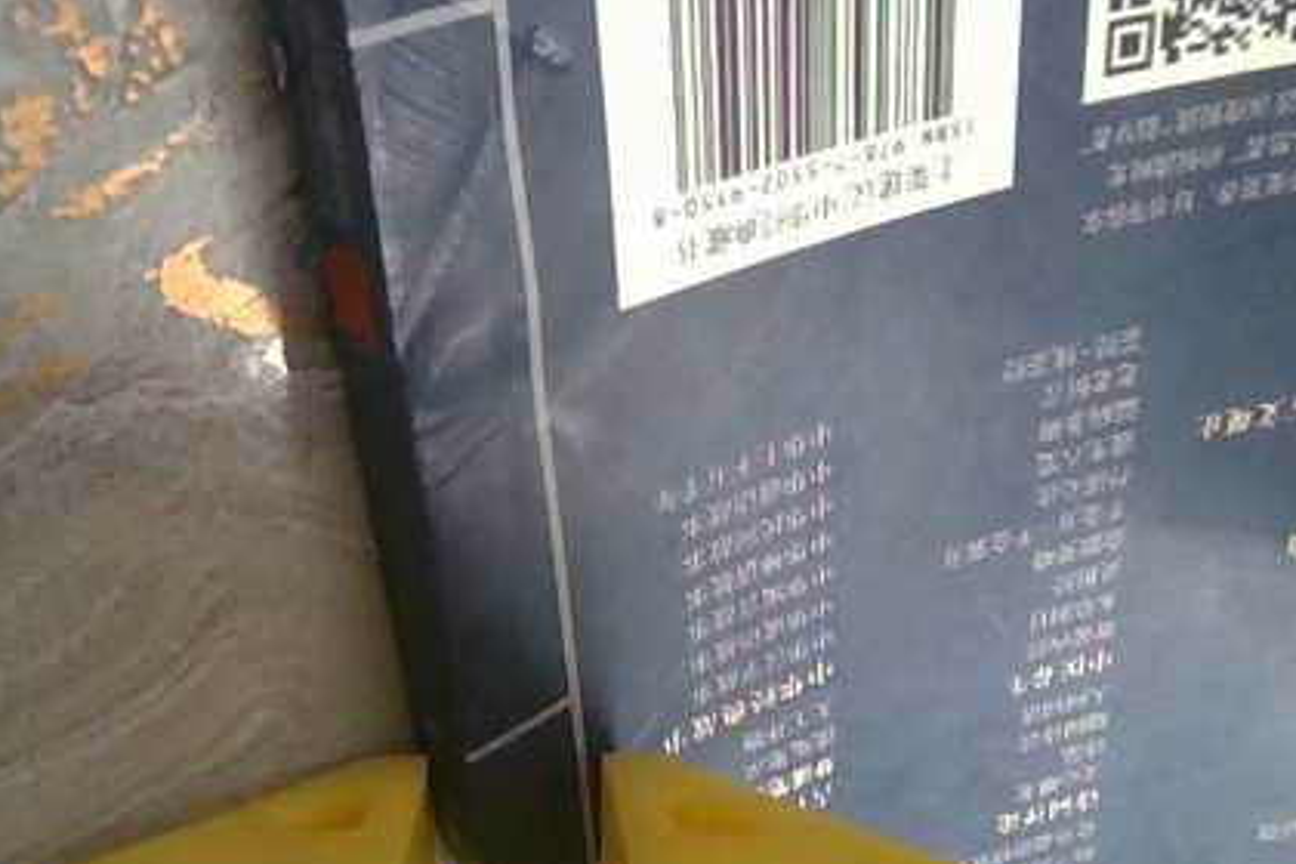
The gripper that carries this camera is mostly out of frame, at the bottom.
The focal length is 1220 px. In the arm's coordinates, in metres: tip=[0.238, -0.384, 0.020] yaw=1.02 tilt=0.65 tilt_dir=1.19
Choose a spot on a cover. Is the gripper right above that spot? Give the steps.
Cover: pixel (887, 553)
Going straight down, the gripper lands at: (516, 824)
Gap right in the image ≈ 0.028 m
Gap up in the image ≈ 0.019 m
Image right, in the arm's axes = (cos(yaw), sin(yaw)) = (cos(1.02), sin(1.02)) = (0.523, 0.852)
Image up, in the arm's axes = (-sin(yaw), cos(yaw)) = (-0.852, 0.523)
Move = gap right × image right + gap up × image up = 0.028 × (0.523, 0.852) + 0.019 × (-0.852, 0.523) = (-0.002, 0.034) m
Target = tip + move = (0.238, -0.384) + (-0.002, 0.034) = (0.236, -0.350) m
Distance to move = √((-0.002)² + 0.034²) = 0.034 m
Lined up (within 0.02 m)? 0.034 ≥ 0.02, so no
